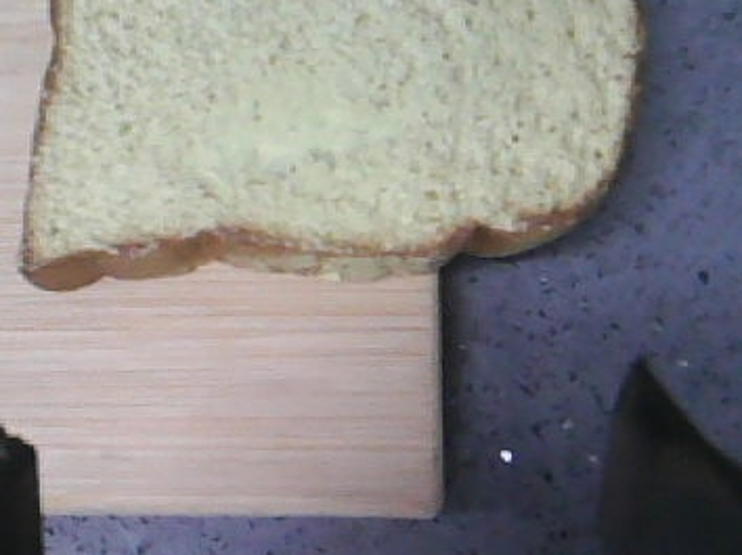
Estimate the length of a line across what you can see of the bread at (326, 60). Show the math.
Real size ≈ 13.9 cm
Opposite edges: (48, 67), (637, 53)
Apparent size = √((637 − 48)² + (67 − 53)²) = 589 px
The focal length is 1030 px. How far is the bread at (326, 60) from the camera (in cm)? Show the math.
Depth = focal length × real size ÷ apparent size = 1030 × 13.9 ÷ 589 = 24.3 cm
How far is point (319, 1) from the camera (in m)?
0.25
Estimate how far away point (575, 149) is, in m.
0.23
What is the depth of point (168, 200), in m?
0.24
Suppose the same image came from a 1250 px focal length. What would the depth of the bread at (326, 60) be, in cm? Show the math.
Depth = focal length × real size ÷ apparent size = 1250 × 13.9 ÷ 589 = 29.5 cm
